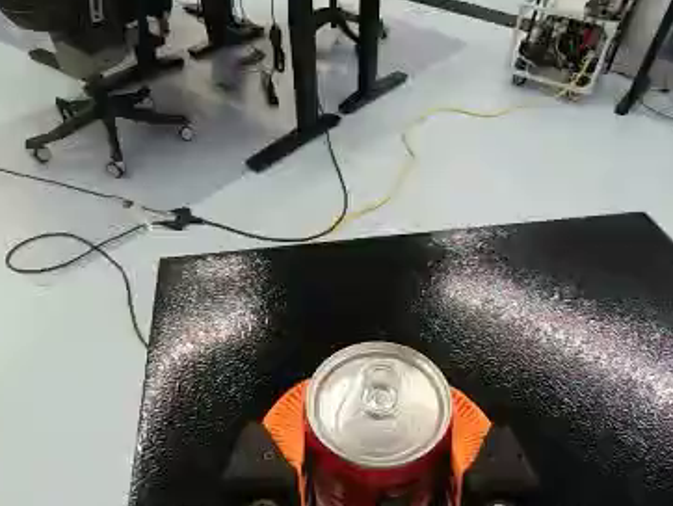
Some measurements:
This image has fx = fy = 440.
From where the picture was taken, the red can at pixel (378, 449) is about 14.9 cm away.
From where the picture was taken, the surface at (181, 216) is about 175.4 cm away.
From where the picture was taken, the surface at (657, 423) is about 26.8 cm away.
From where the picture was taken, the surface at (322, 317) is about 34.6 cm away.
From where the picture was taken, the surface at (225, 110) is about 242.6 cm away.
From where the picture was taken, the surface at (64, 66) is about 199.9 cm away.
